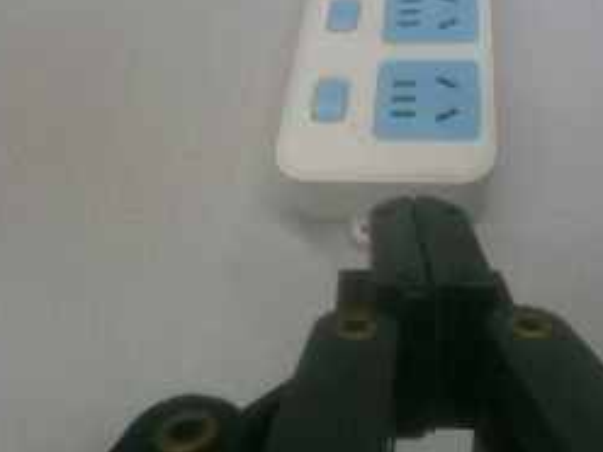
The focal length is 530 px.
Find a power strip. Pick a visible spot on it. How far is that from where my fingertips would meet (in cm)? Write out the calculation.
Where the fingertips would meet: pixel (408, 234), depth ≈ 11.2 cm
Power strip: pixel (387, 137), depth ≈ 16.9 cm
Forward = object depth - fingertip depth = 16.9 - 11.2 = 5.7 cm
Right of the fingertips ≈ -0.2 cm
Down from the fingertips ≈ -2.8 cm
Straight-line distance = √(forward² + right² + down²) = √(5.7² + (-0.2)² + (-2.8)²) = 6.4 cm
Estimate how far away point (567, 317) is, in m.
0.166
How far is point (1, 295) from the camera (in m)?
0.187
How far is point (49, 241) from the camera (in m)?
0.197
